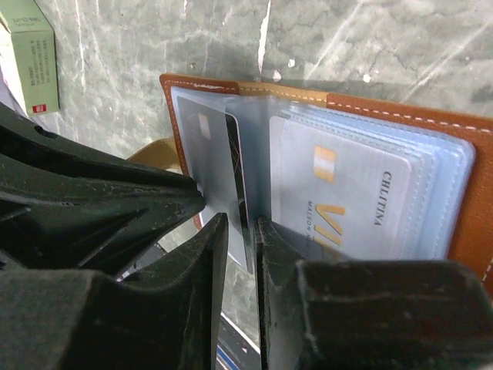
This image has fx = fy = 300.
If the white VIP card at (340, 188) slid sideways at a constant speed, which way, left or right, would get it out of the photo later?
left
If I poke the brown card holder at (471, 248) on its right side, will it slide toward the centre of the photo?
yes
